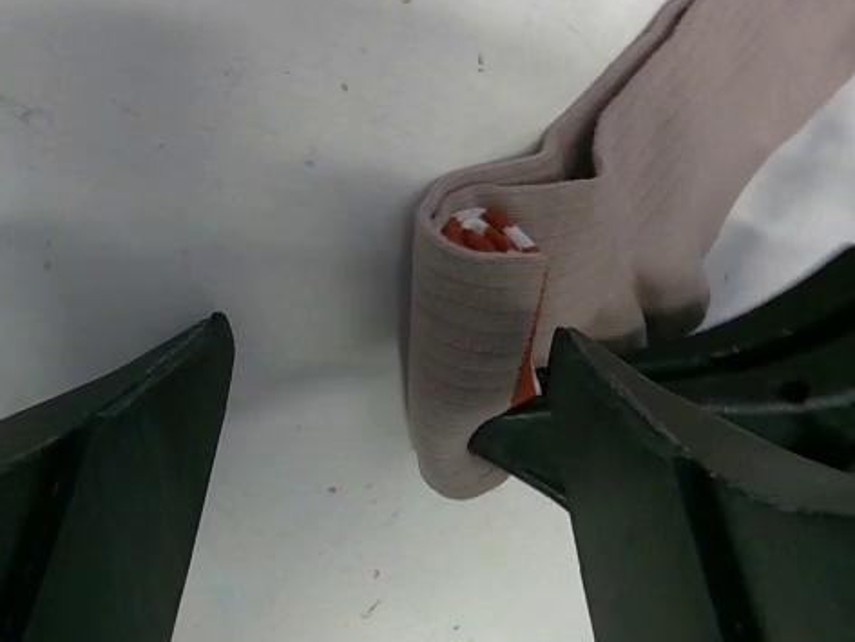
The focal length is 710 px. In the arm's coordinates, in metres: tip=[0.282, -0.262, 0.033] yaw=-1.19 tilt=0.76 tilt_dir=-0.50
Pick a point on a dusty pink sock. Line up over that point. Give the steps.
Dusty pink sock: at (631, 182)
Spot straight below the gripper: (334, 296)
Gap right in the image ≈ 0.090 m
Gap up in the image ≈ 0.013 m
Image right, in the arm's axes = (cos(yaw), sin(yaw)) = (cos(-1.19), sin(-1.19)) = (0.372, -0.928)
Image up, in the arm's axes = (-sin(yaw), cos(yaw)) = (0.928, 0.372)
Move = gap right × image right + gap up × image up = 0.090 × (0.372, -0.928) + 0.013 × (0.928, 0.372) = (0.046, -0.079) m
New position = tip + move = (0.282, -0.262) + (0.046, -0.079) = (0.328, -0.341) m
Distance to move = √(0.046² + (-0.079)²) = 0.091 m
Lined up to begin with (within 0.02 m)? 0.091 ≥ 0.02, so no
